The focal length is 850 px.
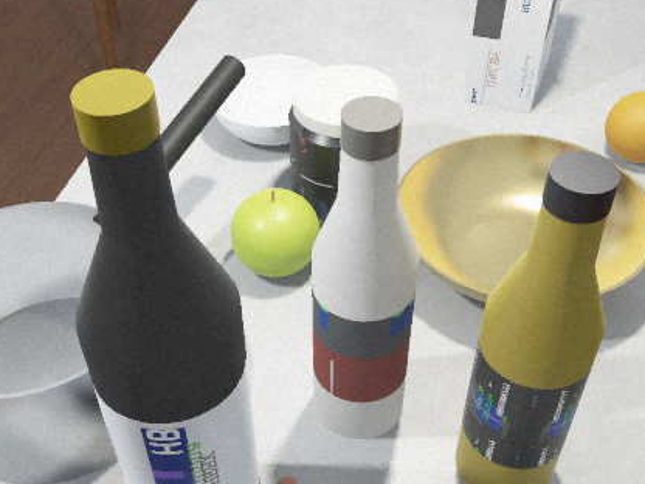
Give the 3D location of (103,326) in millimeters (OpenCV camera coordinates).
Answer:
(-93, 36, 354)

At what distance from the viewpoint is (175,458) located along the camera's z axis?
0.40m

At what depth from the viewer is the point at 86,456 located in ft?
1.70

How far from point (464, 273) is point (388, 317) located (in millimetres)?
195

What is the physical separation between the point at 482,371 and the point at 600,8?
0.63m

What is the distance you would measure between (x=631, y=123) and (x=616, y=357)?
222 mm

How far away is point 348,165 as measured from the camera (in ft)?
1.40

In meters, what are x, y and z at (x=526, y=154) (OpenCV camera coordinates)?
(0.166, -0.071, 0.715)

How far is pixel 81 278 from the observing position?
0.63 meters

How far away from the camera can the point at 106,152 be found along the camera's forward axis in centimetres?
30.6

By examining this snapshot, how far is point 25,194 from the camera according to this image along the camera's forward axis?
5.783 feet

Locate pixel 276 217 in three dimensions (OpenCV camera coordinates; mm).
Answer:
(-34, -17, 620)

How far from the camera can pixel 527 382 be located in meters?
0.44

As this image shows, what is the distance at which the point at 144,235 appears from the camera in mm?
333

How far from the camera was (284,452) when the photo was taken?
54.3 cm
